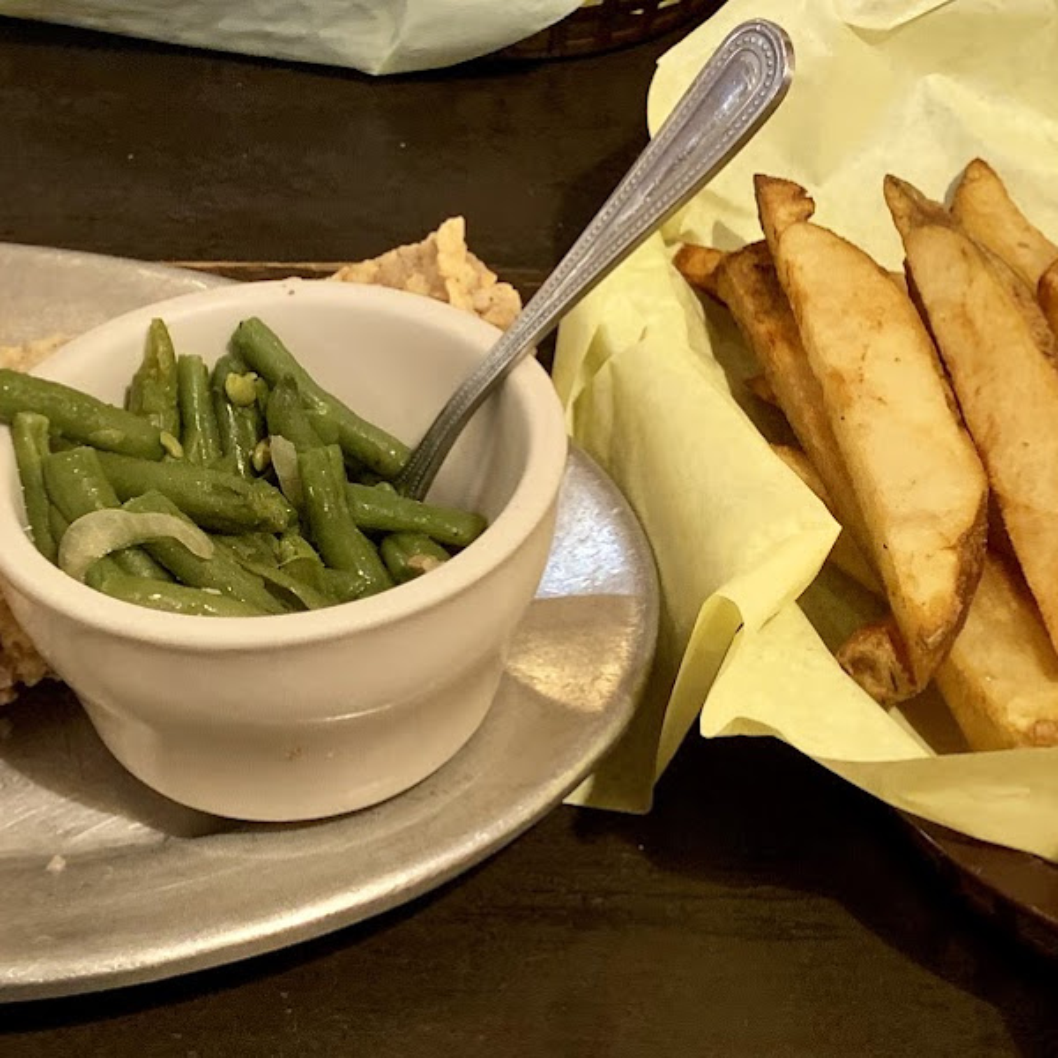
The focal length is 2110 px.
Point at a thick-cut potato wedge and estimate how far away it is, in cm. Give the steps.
Position in the image: (886, 424)
Endpoints: (783, 180), (956, 632)
Size in pixels = √((956 − 783)² + (632 − 180)²) = 484 px
Actual size ≈ 9.4 cm
Distance = focal length × actual size / size in pixels = 2110 × 9.4 / 484 = 41.0 cm
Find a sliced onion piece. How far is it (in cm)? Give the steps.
Position in the image: (124, 535)
Endpoints: (59, 545), (200, 529)
Size in pixels = √((200 − 59)² + (545 − 529)²) = 142 px
Actual size ≈ 2.4 cm
Distance = focal length × actual size / size in pixels = 2110 × 2.4 / 142 = 35.7 cm
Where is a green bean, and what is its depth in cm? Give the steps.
Position in the image: (203, 494)
Endpoints: (101, 464), (295, 519)
Size in pixels = √((295 − 101)² + (519 − 464)²) = 202 px
Actual size ≈ 3.6 cm
Distance = focal length × actual size / size in pixels = 2110 × 3.6 / 202 = 37.6 cm
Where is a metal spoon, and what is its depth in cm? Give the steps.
Position in the image: (630, 214)
Endpoints: (401, 489), (785, 34)
Size in pixels = √((785 − 401)² + (489 − 34)²) = 595 px
Actual size ≈ 11.3 cm
Distance = focal length × actual size / size in pixels = 2110 × 11.3 / 595 = 40.1 cm
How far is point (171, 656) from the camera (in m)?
0.342
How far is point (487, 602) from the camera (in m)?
0.363
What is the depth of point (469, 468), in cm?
41.1
